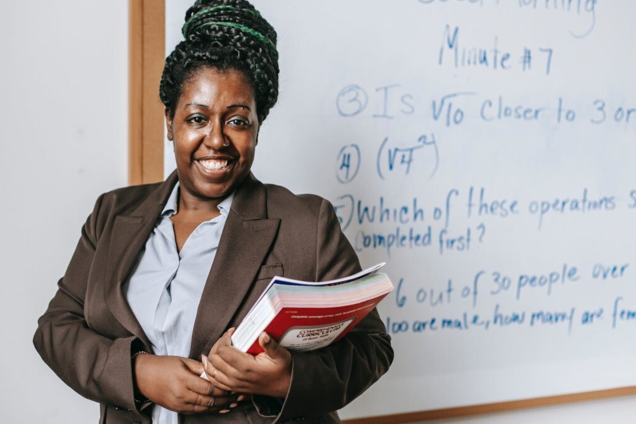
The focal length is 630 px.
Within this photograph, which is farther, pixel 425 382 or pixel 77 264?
pixel 425 382

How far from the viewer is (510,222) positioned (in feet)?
5.55

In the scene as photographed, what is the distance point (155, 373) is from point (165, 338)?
72 mm

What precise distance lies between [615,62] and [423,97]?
0.63 m

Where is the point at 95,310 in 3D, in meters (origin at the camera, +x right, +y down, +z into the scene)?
(-0.34, 0.15, 0.97)

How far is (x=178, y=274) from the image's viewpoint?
37.9 inches

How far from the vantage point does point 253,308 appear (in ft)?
2.56

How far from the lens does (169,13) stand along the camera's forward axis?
4.35ft

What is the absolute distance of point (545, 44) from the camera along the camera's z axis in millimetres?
1689

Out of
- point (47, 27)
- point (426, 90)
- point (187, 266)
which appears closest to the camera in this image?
point (187, 266)

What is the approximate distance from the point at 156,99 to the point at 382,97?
21.3 inches

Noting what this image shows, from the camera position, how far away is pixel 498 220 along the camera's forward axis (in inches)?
66.0

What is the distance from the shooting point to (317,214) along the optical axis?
1.00 meters

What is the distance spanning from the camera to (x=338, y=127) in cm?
150

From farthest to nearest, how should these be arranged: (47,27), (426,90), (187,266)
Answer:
(426,90)
(47,27)
(187,266)

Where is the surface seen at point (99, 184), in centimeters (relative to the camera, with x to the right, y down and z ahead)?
(-48, -6, 137)

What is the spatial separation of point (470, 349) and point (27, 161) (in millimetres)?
1179

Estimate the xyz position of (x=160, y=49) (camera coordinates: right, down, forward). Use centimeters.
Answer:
(-34, -35, 133)

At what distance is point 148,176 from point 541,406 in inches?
48.9

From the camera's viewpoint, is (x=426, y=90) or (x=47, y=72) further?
(x=426, y=90)

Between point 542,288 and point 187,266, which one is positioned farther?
point 542,288

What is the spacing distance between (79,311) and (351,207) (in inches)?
28.5

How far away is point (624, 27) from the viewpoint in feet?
5.83
